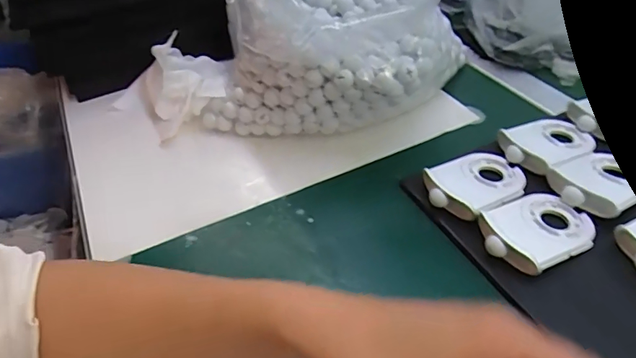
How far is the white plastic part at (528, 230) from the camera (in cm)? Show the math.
Edge pixels: (487, 252), (586, 215)
Physical size ≈ 8.0 cm
Size in the image = √((586 - 487)² + (252 - 215)²) = 106 px
Focal length ≈ 450 px
Distance = focal length · physical size / size in the image = 450 · 8.0 / 106 = 34.0 cm
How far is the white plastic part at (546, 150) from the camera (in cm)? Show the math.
Edge pixels: (505, 157), (592, 136)
Physical size ≈ 8.0 cm
Size in the image = √((592 - 505)² + (157 - 136)²) = 89 px
Distance = focal length · physical size / size in the image = 450 · 8.0 / 89 = 40.4 cm
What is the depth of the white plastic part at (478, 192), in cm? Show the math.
Edge pixels: (429, 202), (523, 172)
Physical size ≈ 8.1 cm
Size in the image = √((523 - 429)² + (202 - 172)²) = 99 px
Distance = focal length · physical size / size in the image = 450 · 8.1 / 99 = 36.8 cm
